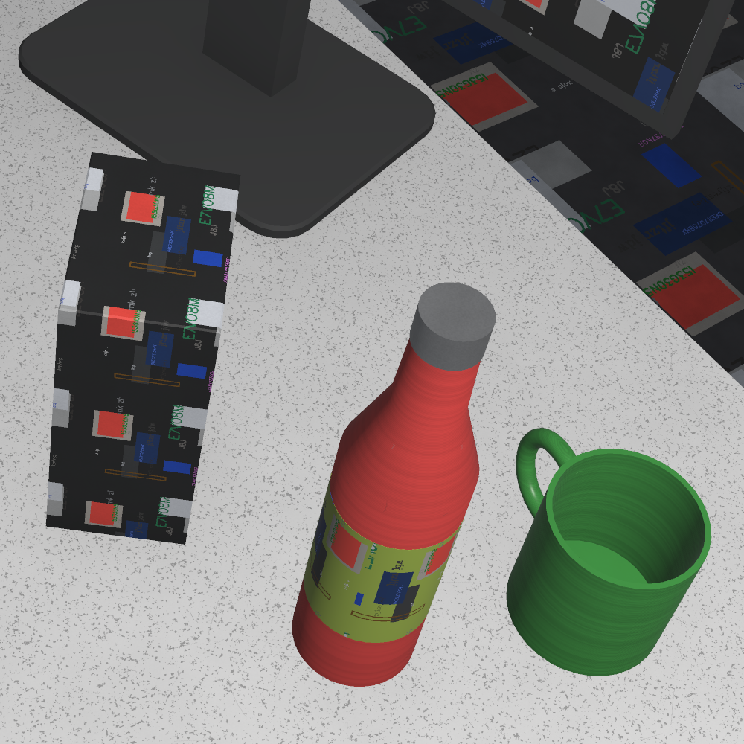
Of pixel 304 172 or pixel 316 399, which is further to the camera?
pixel 304 172

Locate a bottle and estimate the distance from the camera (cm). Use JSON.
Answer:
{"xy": [396, 499], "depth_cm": 68.5}

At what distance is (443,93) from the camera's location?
2119mm

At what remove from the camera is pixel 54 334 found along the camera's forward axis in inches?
35.30

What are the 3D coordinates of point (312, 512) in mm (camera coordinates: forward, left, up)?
(852, 30, -71)

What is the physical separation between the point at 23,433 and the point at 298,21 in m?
0.31

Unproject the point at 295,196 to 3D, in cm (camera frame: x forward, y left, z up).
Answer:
(98.2, 4.4, 10.2)

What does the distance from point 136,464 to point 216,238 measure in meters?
0.12

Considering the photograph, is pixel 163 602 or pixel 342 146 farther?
pixel 342 146

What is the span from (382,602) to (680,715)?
0.18 m

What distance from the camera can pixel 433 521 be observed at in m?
0.69

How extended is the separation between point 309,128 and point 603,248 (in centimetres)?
101.5

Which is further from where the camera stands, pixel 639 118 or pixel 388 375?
pixel 388 375

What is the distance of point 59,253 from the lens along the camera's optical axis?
3.065ft

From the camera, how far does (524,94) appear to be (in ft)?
7.04

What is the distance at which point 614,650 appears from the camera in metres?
0.80

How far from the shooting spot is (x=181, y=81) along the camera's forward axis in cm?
102.8

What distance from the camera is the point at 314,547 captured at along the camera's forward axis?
753 millimetres
